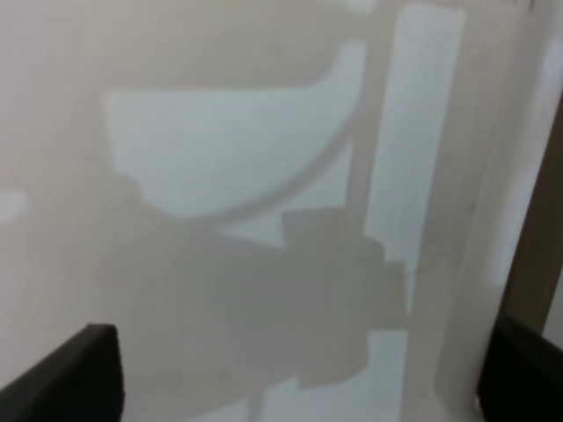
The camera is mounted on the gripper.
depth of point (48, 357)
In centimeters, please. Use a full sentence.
From the viewpoint of this photo, point (48, 357) is 10 centimeters away.

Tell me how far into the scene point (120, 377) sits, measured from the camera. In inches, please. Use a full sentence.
From the lens, point (120, 377) is about 5 inches away.

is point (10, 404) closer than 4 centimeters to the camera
no

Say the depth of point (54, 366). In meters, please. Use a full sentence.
Point (54, 366) appears at a camera distance of 0.10 meters.

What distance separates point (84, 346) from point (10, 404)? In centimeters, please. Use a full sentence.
The 3D distance between point (84, 346) and point (10, 404) comes to 2 centimeters.

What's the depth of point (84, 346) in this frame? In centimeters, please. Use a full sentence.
Along the camera's viewing axis, point (84, 346) is 10 centimeters out.

